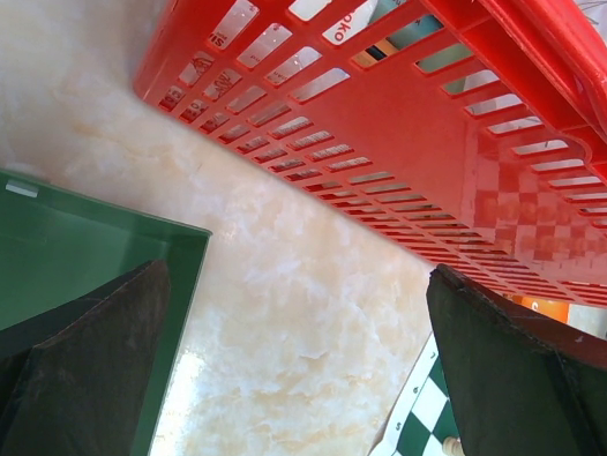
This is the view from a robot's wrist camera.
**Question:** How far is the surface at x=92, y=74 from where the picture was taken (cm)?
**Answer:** 27.5

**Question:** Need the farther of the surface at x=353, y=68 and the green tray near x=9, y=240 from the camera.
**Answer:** green tray near x=9, y=240

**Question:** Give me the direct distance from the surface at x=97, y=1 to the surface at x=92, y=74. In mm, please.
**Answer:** 49

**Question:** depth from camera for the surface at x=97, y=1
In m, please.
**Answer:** 0.280

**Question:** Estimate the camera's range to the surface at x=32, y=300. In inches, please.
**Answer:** 9.7

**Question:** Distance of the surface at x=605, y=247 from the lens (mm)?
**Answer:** 258

